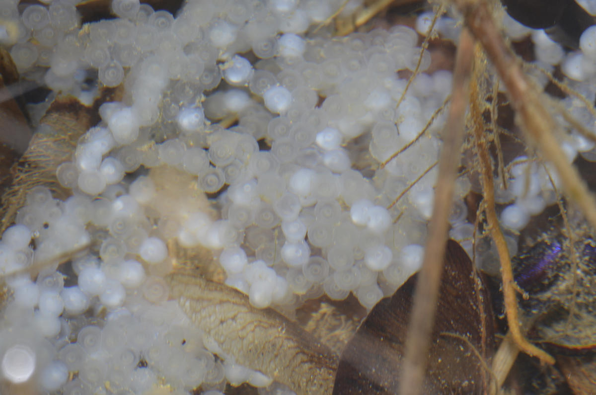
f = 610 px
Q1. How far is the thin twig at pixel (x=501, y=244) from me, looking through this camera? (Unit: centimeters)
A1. roughly 5.8 centimeters

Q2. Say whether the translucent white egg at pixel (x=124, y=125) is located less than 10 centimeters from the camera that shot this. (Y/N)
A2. Y

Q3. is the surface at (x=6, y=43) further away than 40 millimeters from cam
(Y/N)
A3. Y

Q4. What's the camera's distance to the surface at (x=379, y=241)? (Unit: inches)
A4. roughly 2.5 inches

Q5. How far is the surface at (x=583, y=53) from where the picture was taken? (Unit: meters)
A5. roughly 0.069 meters

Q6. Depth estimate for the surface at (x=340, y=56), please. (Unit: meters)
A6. roughly 0.071 meters

